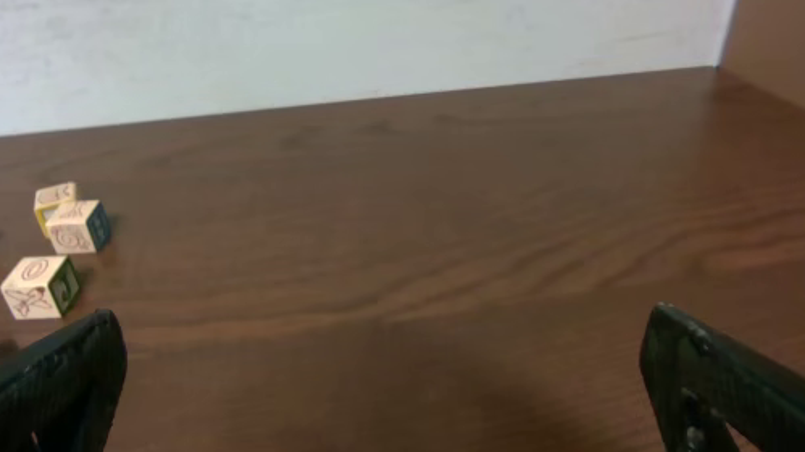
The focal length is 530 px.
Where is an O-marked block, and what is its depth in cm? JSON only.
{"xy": [78, 226], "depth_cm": 38.3}
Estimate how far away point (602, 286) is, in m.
0.345
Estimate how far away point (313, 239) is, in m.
0.400
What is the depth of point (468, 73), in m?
0.621
